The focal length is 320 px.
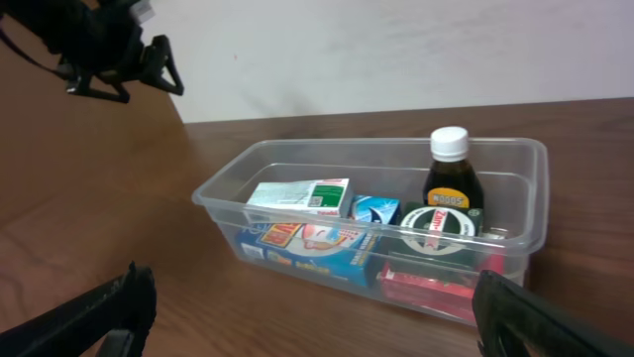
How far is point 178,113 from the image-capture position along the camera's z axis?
41.25 inches

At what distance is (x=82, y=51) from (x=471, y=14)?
52.4 centimetres

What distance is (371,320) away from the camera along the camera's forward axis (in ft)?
0.890

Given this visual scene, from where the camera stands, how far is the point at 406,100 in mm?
623

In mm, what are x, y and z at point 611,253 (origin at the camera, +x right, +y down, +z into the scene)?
(243, 62, 260)

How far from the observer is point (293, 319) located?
0.965ft

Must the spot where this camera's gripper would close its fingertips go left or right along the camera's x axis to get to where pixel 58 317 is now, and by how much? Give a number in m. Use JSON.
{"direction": "left", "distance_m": 0.051}

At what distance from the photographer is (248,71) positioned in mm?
800

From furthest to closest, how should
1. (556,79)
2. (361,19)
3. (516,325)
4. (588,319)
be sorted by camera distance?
1. (361,19)
2. (556,79)
3. (588,319)
4. (516,325)

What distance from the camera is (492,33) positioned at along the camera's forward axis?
1.601 ft

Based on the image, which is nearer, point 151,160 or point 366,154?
point 366,154

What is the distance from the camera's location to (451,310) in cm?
24.5

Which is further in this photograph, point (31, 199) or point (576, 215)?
point (31, 199)

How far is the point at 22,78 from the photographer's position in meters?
0.751

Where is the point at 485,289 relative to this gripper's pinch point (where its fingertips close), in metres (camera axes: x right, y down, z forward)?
(0.049, -0.003, -0.004)

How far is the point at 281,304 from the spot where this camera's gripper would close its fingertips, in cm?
23.8

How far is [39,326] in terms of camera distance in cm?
6.1

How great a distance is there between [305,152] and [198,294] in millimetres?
204

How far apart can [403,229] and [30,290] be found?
1.832ft

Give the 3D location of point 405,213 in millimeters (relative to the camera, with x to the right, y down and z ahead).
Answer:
(81, 32, 285)

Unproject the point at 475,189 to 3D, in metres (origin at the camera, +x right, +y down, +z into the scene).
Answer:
(0.142, 0.011, 0.281)

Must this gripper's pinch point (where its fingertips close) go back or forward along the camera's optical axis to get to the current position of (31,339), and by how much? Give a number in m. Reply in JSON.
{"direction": "back", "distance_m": 0.037}

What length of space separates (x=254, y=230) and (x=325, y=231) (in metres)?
0.089

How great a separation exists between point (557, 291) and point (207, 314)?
0.314 m

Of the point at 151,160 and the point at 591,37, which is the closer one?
the point at 591,37

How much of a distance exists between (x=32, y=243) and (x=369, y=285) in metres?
0.670

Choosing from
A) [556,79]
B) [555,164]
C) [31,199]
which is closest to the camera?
[555,164]
